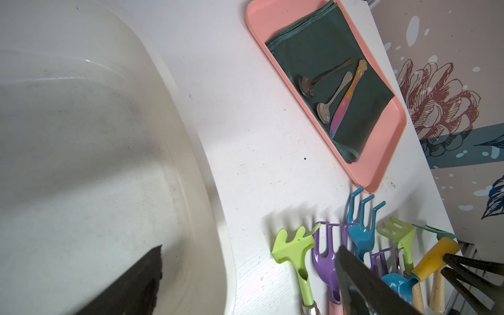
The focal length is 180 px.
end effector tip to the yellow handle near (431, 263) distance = 397 mm
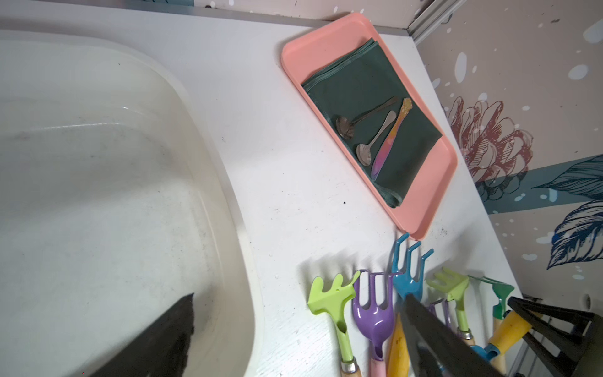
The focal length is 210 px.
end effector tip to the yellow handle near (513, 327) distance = 384 mm
